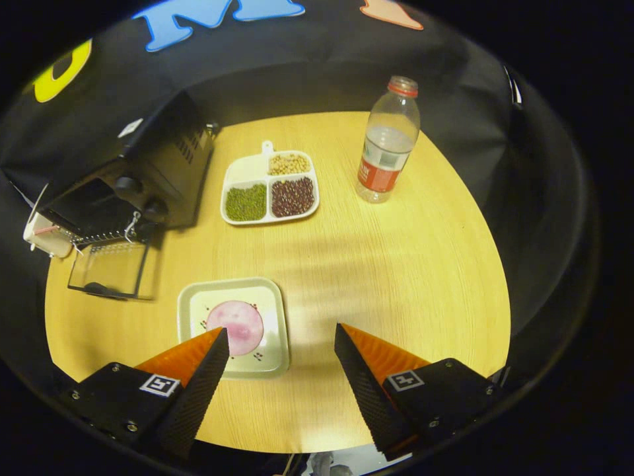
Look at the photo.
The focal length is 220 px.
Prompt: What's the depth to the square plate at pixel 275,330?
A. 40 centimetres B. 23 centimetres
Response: B

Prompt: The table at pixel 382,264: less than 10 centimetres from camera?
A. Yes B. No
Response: B

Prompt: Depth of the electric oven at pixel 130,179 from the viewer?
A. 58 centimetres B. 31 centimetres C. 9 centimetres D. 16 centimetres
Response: D

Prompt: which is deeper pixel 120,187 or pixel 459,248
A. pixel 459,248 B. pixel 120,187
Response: A

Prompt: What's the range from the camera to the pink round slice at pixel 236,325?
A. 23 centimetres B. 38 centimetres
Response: A

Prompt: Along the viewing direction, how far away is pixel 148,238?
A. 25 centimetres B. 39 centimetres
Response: A

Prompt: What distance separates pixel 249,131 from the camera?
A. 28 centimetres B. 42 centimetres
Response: B

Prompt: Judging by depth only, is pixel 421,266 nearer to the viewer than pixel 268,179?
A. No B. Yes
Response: B

